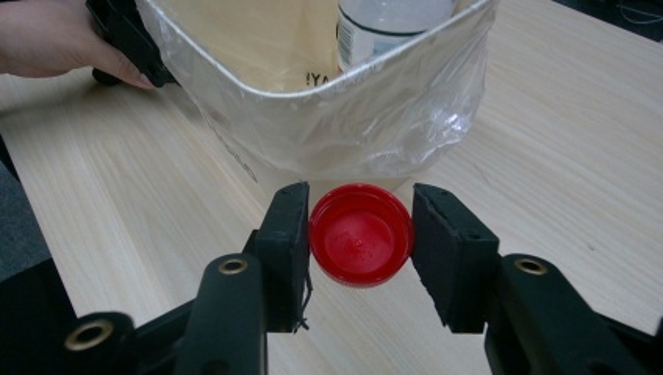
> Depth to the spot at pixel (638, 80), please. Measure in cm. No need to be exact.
Looking through the camera, the spot at pixel (638, 80) is about 34 cm away.
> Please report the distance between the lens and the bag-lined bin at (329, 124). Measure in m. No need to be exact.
Along the camera's viewing axis, the bag-lined bin at (329, 124) is 0.14 m out.
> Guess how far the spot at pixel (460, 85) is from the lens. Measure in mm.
The estimated depth of the spot at pixel (460, 85) from the camera is 188 mm.
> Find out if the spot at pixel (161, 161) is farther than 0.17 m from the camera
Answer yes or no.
yes
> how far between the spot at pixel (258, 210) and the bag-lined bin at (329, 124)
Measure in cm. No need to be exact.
The real-world distance between the spot at pixel (258, 210) and the bag-lined bin at (329, 124) is approximately 14 cm.
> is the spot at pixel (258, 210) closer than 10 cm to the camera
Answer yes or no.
no
